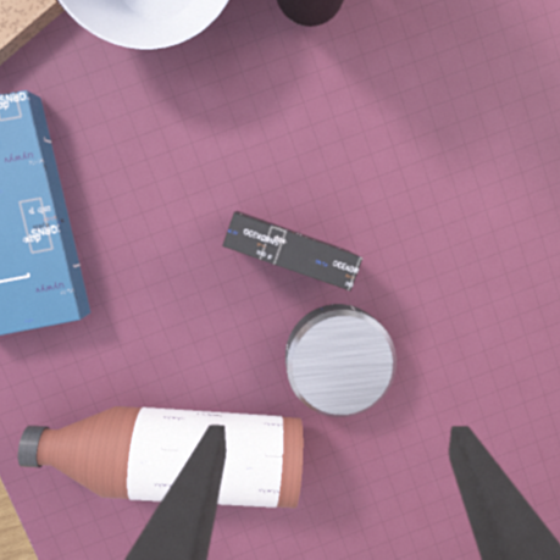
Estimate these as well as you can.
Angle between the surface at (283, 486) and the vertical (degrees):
84
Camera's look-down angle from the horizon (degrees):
82
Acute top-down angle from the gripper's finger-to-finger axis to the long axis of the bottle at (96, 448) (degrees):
6
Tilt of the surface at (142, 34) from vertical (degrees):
32
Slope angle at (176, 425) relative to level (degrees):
64
